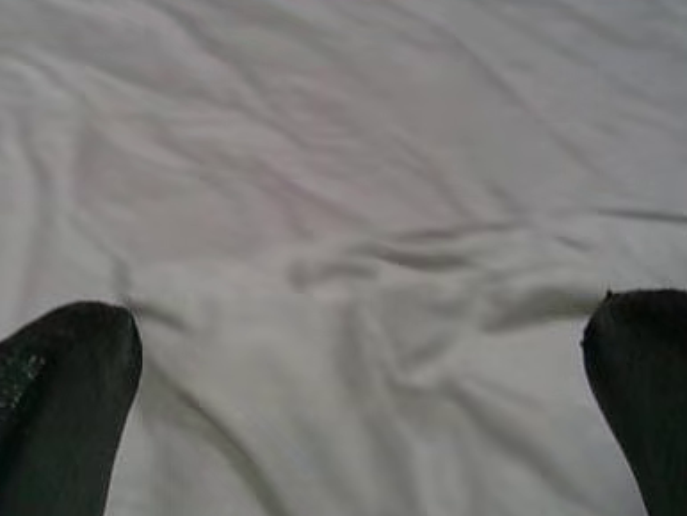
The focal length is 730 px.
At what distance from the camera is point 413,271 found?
16.25 inches

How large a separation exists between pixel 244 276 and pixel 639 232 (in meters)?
0.23

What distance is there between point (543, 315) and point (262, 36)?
544 millimetres

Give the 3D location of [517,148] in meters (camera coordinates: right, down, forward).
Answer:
(0.142, -0.089, 0.591)

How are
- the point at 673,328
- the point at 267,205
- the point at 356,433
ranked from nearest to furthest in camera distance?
the point at 673,328 < the point at 356,433 < the point at 267,205

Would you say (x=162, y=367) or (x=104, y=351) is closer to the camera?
(x=104, y=351)

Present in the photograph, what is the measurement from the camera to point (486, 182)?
1.828ft

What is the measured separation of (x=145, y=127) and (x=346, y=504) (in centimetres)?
43.4

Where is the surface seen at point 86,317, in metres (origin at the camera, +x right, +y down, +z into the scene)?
(-0.032, 0.008, 0.090)

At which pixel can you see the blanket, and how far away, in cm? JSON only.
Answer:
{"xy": [349, 196], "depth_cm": 55.4}

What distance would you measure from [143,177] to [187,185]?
42 mm

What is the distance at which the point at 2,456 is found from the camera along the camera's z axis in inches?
2.44

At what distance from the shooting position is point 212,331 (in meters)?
0.37

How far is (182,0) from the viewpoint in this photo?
2.874ft

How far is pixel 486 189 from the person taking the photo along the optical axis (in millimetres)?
548

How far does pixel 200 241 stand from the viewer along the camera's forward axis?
0.51 meters

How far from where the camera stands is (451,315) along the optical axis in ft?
1.27

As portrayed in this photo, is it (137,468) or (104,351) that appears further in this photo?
(137,468)
